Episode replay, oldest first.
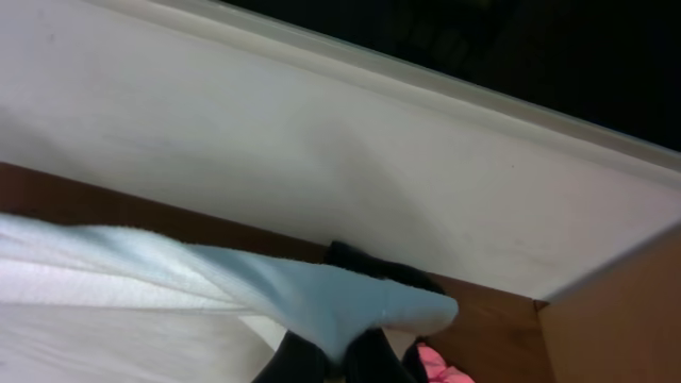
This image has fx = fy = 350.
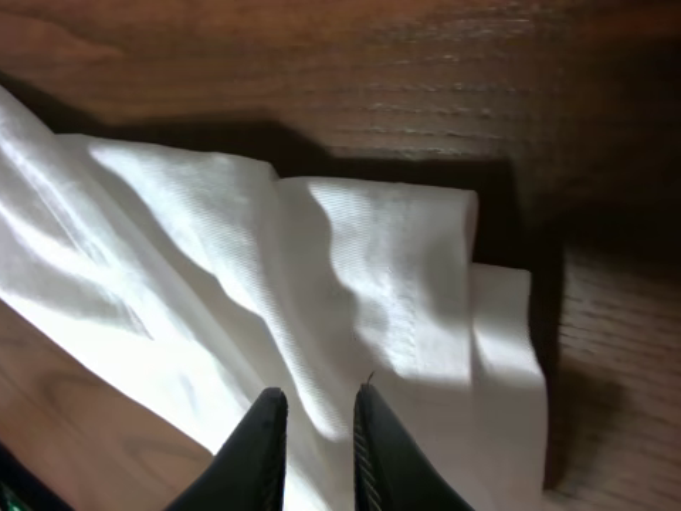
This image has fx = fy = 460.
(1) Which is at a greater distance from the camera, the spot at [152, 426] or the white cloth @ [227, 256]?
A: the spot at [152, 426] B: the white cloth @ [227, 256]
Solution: A
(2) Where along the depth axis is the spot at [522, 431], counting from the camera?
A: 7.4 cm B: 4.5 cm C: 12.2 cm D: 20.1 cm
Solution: C
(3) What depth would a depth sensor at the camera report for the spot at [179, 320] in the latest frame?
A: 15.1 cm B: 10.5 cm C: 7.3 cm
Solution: A
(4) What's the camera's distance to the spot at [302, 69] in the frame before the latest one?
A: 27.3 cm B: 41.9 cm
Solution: B
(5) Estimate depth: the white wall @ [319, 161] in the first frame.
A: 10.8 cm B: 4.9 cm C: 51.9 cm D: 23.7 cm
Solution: C
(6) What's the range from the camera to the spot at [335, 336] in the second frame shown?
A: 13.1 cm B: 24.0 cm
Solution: A
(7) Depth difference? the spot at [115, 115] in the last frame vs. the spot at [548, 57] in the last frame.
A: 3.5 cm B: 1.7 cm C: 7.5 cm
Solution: C
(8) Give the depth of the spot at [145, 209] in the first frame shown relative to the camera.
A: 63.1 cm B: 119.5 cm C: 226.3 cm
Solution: A
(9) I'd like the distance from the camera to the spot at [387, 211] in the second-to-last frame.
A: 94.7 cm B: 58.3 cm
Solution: B
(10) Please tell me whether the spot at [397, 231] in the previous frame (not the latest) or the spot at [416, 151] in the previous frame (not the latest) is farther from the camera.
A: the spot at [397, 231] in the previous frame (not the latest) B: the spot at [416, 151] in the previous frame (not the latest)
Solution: A
